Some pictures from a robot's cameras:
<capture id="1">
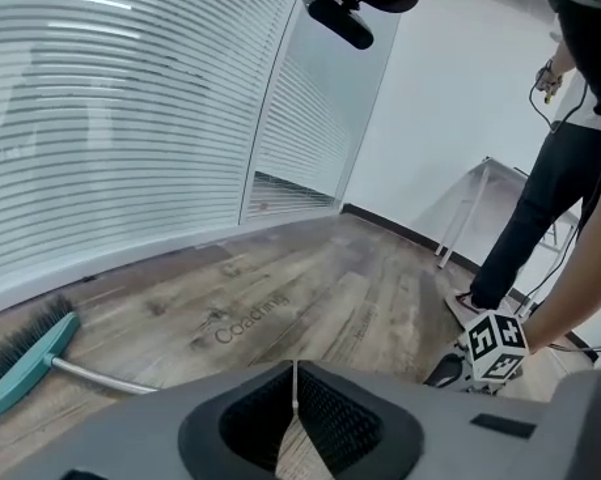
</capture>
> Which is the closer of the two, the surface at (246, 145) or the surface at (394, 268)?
The surface at (246, 145).
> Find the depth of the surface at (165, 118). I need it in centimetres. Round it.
40cm.
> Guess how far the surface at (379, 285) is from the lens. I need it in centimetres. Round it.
71cm.
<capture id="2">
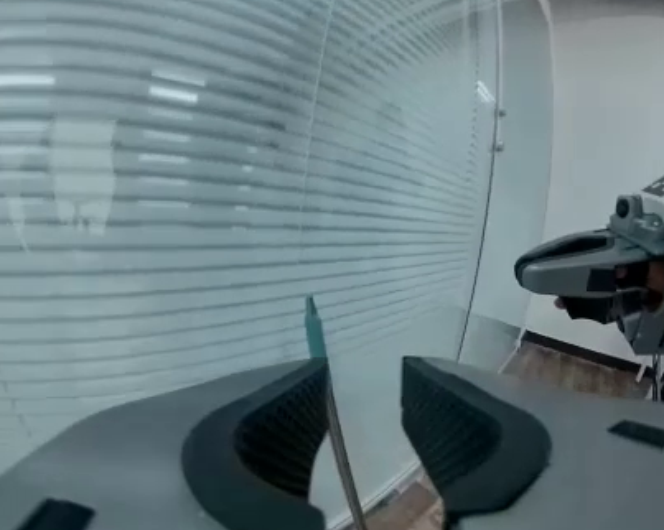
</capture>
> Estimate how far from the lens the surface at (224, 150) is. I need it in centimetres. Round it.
24cm.
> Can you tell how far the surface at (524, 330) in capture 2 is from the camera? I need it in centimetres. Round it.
159cm.
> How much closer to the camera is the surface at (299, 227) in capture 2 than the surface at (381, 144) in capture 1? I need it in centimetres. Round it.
130cm.
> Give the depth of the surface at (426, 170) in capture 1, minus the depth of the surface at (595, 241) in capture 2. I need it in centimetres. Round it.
138cm.
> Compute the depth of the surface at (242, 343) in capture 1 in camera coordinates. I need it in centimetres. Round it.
33cm.
